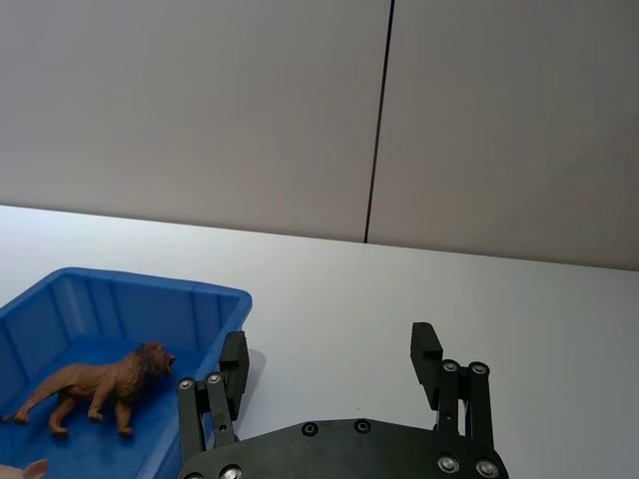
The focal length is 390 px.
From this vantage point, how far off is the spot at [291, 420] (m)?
approx. 0.303 m
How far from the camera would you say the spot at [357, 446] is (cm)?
approx. 11.1 cm
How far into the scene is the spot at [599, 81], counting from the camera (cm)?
approx. 43.6 cm
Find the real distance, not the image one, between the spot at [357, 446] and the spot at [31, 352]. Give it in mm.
approx. 315 mm
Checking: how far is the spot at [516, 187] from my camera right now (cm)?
approx. 50.3 cm
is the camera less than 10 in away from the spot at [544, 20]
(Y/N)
N
